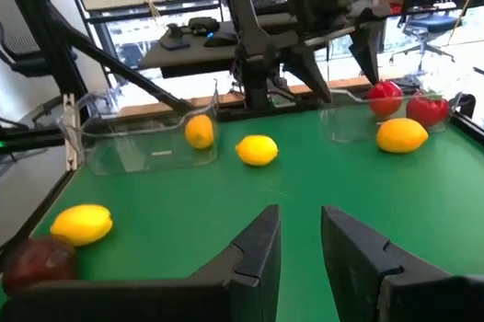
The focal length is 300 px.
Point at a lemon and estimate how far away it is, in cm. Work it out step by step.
Pixel: (257, 148)
Opposite edges: (236, 150), (277, 150)
Apparent size = 277 - 236 = 41 px
True size ≈ 6.8 cm
Distance from the camera = focal length * true size / apparent size = 300 * 6.8 / 41 = 49.8 cm
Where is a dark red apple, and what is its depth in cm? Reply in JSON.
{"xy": [42, 261], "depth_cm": 30.3}
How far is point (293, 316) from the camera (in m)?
0.294
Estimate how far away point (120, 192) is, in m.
0.483
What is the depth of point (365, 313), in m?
0.067
